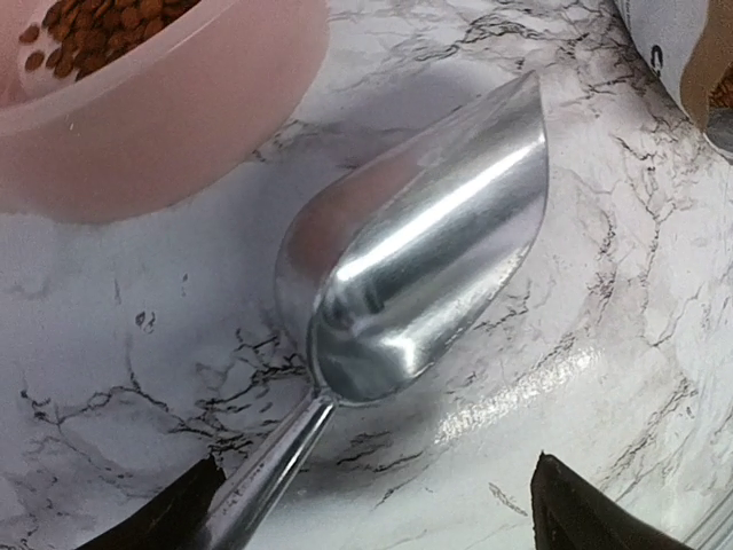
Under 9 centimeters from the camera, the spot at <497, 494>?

no

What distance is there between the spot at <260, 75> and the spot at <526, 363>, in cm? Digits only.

13.2

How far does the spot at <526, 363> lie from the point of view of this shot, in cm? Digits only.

13.5

